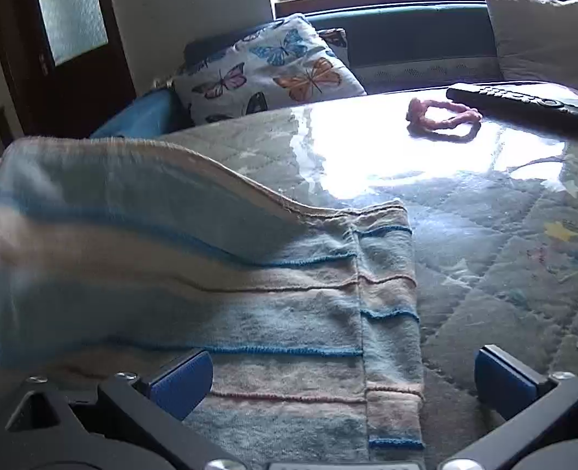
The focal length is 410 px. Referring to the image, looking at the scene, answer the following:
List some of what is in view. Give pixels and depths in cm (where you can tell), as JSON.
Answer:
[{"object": "pink hair tie", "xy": [442, 118]}, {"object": "black remote", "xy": [518, 105], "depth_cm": 35.5}, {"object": "butterfly cushion", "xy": [278, 72], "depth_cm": 142.3}, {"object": "grey cushion", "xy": [550, 34], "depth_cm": 134.5}]

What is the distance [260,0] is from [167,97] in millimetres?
679

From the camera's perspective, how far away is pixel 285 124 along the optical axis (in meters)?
0.453

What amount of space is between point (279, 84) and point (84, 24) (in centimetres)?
161.0

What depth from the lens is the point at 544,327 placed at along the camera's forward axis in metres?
0.154

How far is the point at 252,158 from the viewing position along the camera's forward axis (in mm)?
386

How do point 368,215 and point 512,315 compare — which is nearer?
point 512,315

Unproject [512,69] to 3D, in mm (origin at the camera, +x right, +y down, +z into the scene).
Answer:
(951, -744, 1472)

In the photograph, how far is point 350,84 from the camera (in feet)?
4.611

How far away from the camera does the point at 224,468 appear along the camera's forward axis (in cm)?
5.7

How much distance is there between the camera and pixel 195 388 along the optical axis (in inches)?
4.70

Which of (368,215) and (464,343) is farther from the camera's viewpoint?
(368,215)

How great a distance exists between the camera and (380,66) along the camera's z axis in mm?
1638

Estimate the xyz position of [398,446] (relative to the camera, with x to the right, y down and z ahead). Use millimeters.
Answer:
(37, 75, 126)

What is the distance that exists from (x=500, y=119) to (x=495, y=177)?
0.434 feet

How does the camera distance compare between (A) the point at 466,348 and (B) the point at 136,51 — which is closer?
(A) the point at 466,348

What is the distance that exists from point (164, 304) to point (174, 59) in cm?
194.2

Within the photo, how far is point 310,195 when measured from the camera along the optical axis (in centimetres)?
30.0
